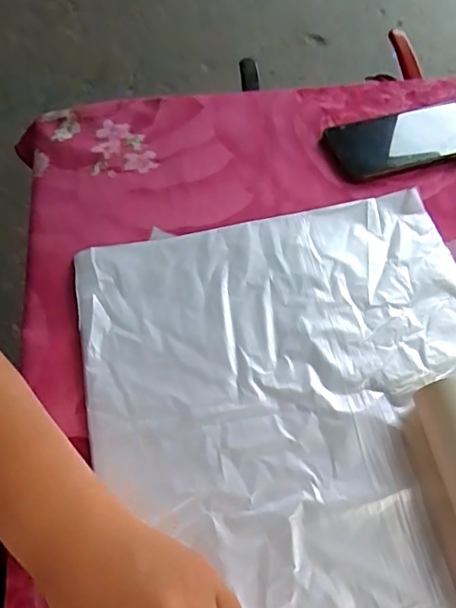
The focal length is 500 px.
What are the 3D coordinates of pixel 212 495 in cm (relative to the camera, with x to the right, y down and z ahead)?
(-1.0, 12.0, 30.8)

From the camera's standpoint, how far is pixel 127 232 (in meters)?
0.431

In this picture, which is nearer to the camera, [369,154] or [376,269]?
[376,269]

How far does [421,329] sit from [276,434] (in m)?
0.142

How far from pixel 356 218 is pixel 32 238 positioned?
0.283m

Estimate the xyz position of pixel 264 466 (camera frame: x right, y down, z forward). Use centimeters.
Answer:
(2.4, 10.6, 32.1)

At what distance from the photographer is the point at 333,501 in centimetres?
31.1

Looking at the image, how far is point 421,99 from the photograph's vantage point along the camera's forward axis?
0.547 meters

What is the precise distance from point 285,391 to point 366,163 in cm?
24.5

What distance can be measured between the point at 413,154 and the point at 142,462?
37.4 centimetres

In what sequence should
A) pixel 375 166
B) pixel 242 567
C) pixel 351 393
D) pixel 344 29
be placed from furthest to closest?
pixel 344 29 > pixel 375 166 > pixel 351 393 > pixel 242 567

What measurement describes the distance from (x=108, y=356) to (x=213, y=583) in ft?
0.595

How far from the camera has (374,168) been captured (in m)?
0.468

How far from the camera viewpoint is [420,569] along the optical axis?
0.289m

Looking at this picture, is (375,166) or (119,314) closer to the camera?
(119,314)

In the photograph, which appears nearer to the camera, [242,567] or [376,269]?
[242,567]

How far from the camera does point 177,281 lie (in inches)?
15.89

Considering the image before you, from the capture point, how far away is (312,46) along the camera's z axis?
1.595 metres

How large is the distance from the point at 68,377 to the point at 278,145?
0.976 ft

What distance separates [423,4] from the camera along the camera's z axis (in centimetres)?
165.2

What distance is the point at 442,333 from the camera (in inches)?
14.72

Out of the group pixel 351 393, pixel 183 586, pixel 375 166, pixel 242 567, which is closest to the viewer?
pixel 183 586

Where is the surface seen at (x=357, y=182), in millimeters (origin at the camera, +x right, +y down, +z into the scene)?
(121, -113, 465)
